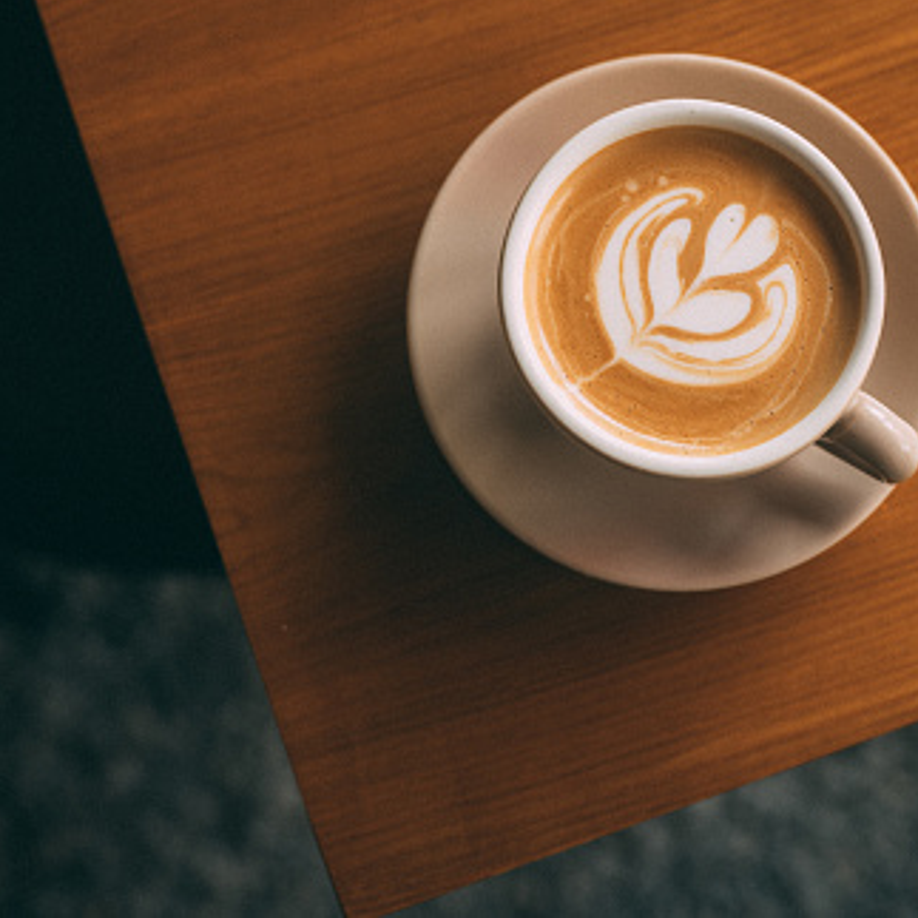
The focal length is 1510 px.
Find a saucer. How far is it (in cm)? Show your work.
Location: (578, 476)
Edge pixels: (470, 146), (822, 549)
Size in pixels = sqrt((822 - 470)^2 + (549 - 146)^2) = 535 px
True size: about 14.4 cm
Distance from the camera = focal length * true size / size in pixels = 1510 * 14.4 / 535 = 40.6 cm
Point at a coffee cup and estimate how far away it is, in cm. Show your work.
Location: (700, 297)
Edge pixels: (541, 169), (913, 467)
Size in pixels = sqrt((913 - 541)^2 + (467 - 169)^2) = 477 px
True size: about 12.3 cm
Distance from the camera = focal length * true size / size in pixels = 1510 * 12.3 / 477 = 38.9 cm
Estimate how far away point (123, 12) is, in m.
0.427
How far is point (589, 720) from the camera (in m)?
0.431
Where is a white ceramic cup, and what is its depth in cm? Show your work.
Location: (825, 419)
Edge pixels: (544, 166), (910, 473)
Size in pixels = sqrt((910 - 544)^2 + (473 - 166)^2) = 478 px
True size: about 12.0 cm
Distance from the camera = focal length * true size / size in pixels = 1510 * 12.0 / 478 = 37.9 cm
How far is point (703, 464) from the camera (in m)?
0.373
